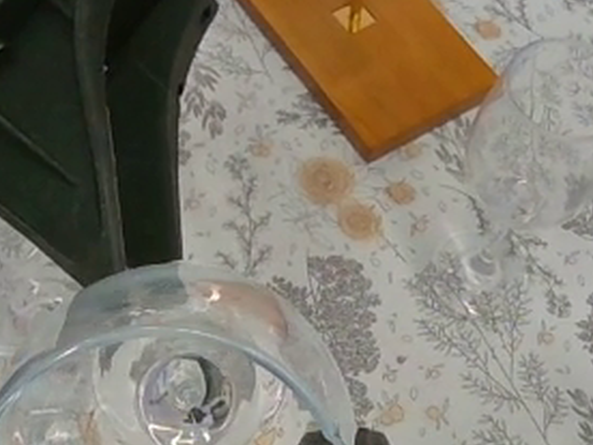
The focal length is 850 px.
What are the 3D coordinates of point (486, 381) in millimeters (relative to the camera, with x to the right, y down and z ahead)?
(124, 104, 538)

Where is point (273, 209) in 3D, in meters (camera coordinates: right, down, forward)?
(-0.015, -0.008, 0.602)

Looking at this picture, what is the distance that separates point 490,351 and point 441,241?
0.285 ft

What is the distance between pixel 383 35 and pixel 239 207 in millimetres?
176

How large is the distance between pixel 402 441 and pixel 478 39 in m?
0.337

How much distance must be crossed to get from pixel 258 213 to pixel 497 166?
0.688 feet

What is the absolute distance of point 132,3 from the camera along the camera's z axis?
12.56 inches

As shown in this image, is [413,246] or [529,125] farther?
[413,246]

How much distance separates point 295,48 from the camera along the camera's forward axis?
65.0 cm

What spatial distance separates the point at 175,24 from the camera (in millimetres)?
341

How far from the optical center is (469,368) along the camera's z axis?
542 mm

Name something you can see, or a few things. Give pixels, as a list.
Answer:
- bowl [151,441]

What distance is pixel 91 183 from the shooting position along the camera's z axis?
27.3cm

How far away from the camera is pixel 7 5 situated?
10.53 inches

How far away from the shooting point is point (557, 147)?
40.3 centimetres

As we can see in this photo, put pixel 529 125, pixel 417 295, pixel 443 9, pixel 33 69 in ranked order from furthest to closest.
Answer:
1. pixel 443 9
2. pixel 417 295
3. pixel 529 125
4. pixel 33 69

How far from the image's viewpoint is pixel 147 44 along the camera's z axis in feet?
1.094

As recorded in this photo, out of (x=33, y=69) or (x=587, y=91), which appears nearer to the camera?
(x=33, y=69)
